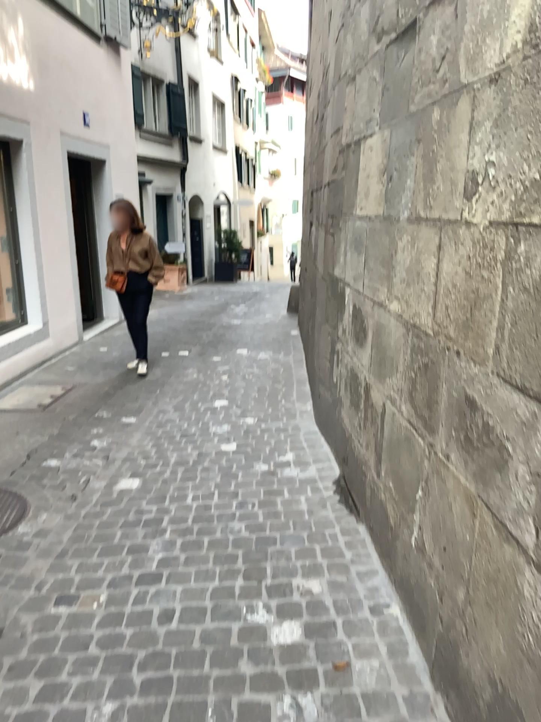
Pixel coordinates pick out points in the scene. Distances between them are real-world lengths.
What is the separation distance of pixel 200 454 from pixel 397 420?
5.47 feet

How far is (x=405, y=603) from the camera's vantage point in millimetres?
2125

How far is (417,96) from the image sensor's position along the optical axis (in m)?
2.04

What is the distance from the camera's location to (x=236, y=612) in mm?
2172

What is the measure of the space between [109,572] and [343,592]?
3.10ft

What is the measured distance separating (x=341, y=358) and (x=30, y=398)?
2.80 m

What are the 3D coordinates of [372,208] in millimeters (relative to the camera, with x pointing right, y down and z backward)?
(450, -632, -2643)

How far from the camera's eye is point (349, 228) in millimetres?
3164

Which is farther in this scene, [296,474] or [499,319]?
[296,474]

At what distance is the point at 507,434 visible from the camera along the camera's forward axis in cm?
138

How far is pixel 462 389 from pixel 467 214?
0.47 meters

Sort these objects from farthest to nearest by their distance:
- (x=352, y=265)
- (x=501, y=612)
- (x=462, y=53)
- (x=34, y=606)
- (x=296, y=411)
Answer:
(x=296, y=411) > (x=352, y=265) > (x=34, y=606) > (x=462, y=53) > (x=501, y=612)

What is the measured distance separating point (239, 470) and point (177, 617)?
125 cm

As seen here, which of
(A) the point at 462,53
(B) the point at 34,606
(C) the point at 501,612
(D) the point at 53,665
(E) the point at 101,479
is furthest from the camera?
(E) the point at 101,479

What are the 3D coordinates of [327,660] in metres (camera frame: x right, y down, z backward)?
(0.18, 0.98, -1.93)

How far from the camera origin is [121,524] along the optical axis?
111 inches

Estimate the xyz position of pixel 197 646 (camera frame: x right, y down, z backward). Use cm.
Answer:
(-24, 97, -201)

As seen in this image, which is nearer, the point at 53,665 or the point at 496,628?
the point at 496,628

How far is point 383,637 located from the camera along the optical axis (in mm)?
2029

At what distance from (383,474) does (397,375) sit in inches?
18.0

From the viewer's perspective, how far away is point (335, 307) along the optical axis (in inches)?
145

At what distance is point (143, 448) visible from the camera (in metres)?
3.76

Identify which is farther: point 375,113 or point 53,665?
point 375,113
